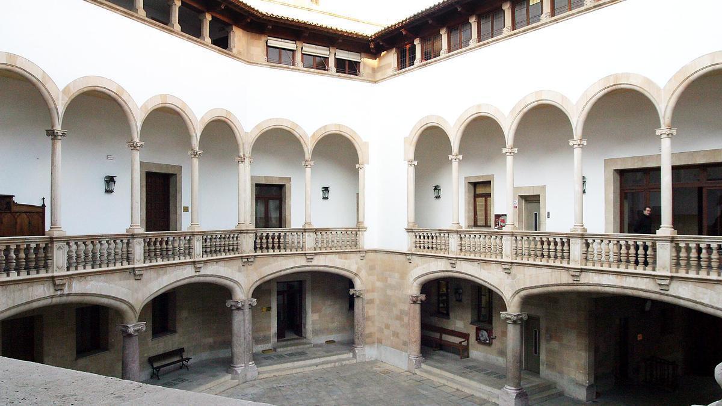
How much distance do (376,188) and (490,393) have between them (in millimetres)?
7539

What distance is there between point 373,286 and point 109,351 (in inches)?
323

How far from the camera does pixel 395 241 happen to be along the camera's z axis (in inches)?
666

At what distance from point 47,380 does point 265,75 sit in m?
13.8

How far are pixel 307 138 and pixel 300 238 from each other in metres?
3.23

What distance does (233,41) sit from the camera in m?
15.2

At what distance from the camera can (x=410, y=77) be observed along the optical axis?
16500 millimetres

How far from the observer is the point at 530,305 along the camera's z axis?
49.3 ft

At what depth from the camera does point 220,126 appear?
16.7 meters

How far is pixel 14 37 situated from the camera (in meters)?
9.65

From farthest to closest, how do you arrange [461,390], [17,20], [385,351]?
1. [385,351]
2. [461,390]
3. [17,20]

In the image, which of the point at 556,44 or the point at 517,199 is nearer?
the point at 556,44

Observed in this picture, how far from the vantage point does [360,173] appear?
57.6 feet

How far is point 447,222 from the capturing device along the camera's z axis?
1762 centimetres

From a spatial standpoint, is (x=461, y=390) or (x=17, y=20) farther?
(x=461, y=390)

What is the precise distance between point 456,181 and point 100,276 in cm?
958

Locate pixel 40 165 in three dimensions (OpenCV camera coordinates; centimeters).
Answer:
(-773, -91, 1223)

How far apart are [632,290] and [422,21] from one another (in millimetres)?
9635

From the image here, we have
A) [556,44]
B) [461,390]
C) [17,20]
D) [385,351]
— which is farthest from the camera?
[385,351]

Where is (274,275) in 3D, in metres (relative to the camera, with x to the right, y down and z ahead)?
(-2.70, 2.24, 15.74)

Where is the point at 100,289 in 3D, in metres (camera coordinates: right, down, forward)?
(-5.66, 1.88, 10.99)

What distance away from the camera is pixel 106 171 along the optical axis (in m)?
13.8

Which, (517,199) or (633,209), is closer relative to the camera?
(633,209)
